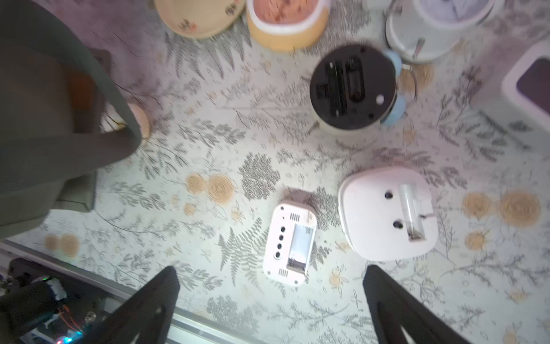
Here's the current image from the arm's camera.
### Sweeping across the image from its right edge, which of the square white clock at <386, 213> or the slim white clock at <290, 244> would the gripper draw level with first?
(a) the square white clock (b) the slim white clock
a

### Turn this photo upside down. Is the black-backed clock at <352, 89> then to the left or right of the gripper?
(a) right (b) left
b

### Suppose a hand presses on the camera-view left side of the square white clock at <386, 213> and shoves it sideways; will the square white clock at <386, 213> go toward the gripper or away from the gripper?
(a) away from the gripper (b) toward the gripper
a

